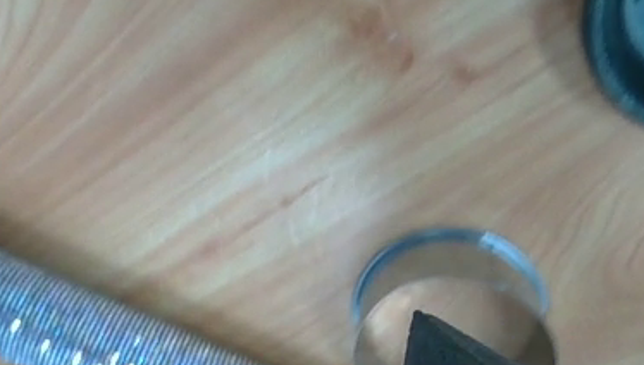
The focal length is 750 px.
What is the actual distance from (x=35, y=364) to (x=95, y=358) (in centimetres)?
2.4

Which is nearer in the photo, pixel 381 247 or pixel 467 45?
pixel 467 45

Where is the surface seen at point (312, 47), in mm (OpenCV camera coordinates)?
(-5, -46, 263)

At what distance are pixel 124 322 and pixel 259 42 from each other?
116 millimetres

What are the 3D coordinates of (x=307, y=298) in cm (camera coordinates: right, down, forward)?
(-0.7, 4.6, 29.6)

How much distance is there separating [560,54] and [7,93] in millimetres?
198

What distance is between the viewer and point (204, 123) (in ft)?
0.904

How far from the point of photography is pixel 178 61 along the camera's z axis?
0.268m

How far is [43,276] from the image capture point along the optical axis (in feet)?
0.913

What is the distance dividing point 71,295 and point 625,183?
202mm

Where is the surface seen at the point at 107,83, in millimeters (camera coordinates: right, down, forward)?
(-81, -37, 273)

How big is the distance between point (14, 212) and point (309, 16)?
0.472ft

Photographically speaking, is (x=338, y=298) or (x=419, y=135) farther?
(x=338, y=298)

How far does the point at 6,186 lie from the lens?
0.290 m

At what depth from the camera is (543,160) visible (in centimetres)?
27.1

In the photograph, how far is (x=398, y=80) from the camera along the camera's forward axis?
265 millimetres

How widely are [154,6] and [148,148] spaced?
53 mm

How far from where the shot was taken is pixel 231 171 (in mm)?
281

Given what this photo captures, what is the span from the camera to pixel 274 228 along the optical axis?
0.287 metres

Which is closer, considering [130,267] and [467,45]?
[467,45]

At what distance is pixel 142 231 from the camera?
292 millimetres
